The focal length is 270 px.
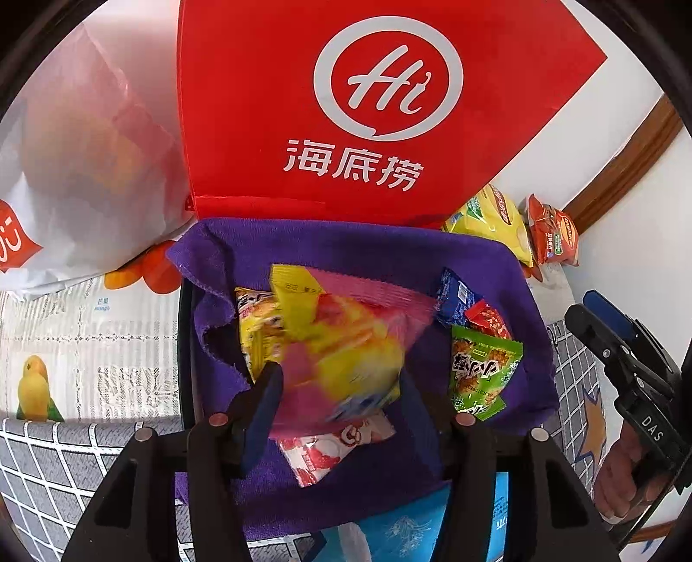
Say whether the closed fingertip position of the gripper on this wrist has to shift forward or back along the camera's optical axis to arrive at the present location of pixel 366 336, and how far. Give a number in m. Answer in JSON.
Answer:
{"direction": "back", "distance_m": 0.020}

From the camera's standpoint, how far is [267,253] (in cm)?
20.0

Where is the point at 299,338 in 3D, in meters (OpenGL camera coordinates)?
(-0.018, -0.017, -0.115)

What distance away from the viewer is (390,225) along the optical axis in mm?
219

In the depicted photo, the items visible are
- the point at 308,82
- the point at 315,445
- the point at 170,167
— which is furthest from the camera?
the point at 170,167

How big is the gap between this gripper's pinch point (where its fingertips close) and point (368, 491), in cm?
9.1

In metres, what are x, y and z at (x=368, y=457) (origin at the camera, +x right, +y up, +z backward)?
(0.019, -0.110, -0.164)

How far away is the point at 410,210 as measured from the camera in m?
0.21

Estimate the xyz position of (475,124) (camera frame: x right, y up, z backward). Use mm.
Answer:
(86, 113, -127)

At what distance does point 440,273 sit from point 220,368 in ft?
0.69

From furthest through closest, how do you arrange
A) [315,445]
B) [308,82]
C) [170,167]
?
[170,167] → [315,445] → [308,82]

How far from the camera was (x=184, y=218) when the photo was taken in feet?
0.65

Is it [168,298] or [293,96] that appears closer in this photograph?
[293,96]

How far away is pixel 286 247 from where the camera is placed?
0.662 feet

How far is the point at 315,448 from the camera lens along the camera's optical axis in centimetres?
13.6

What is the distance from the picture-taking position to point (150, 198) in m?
0.15

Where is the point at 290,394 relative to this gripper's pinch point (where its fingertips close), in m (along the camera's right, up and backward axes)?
(-0.021, -0.006, 0.023)

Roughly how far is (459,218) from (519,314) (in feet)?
0.42

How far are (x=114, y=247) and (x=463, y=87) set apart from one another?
0.837ft

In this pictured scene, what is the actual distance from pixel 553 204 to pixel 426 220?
43.9cm

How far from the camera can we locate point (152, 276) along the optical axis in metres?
0.18

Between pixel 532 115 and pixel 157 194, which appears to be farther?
pixel 157 194

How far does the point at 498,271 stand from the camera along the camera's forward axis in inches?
10.54

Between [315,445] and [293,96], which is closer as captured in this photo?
[293,96]

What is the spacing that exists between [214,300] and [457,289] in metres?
0.21

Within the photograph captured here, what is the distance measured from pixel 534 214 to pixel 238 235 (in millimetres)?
463

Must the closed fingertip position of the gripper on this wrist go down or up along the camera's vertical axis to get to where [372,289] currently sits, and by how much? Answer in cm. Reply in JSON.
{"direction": "up", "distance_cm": 4.0}
